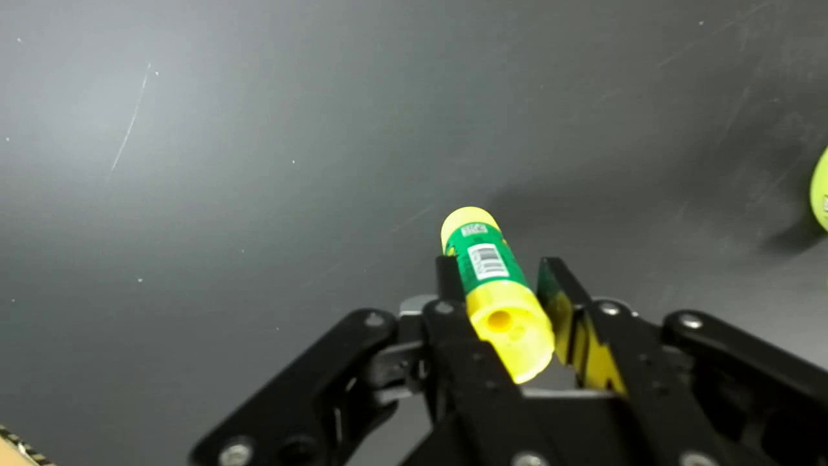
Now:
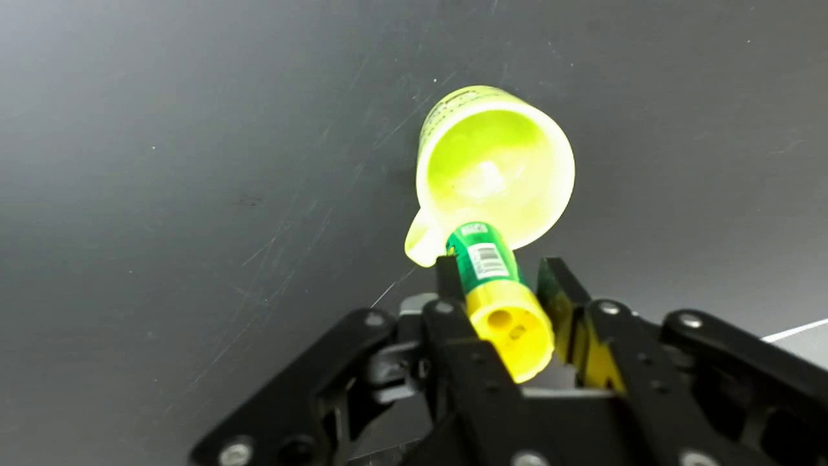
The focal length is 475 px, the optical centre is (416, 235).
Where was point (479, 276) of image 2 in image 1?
moved
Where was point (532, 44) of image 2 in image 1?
out of view
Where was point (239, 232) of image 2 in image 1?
hidden
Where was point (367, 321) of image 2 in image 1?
on the gripper
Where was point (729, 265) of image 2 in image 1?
out of view
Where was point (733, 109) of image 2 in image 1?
out of view
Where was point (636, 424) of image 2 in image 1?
on the gripper
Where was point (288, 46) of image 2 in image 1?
[637, 119]
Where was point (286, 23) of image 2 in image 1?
[634, 93]
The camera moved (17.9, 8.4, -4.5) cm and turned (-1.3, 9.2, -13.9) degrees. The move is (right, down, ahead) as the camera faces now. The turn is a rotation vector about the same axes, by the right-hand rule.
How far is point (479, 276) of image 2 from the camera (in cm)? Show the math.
In image 1: it moved, so can't triangulate
Depth ≈ 16.0 cm
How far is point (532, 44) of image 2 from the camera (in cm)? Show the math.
In image 1: out of view, so can't triangulate
Depth ≈ 32.4 cm
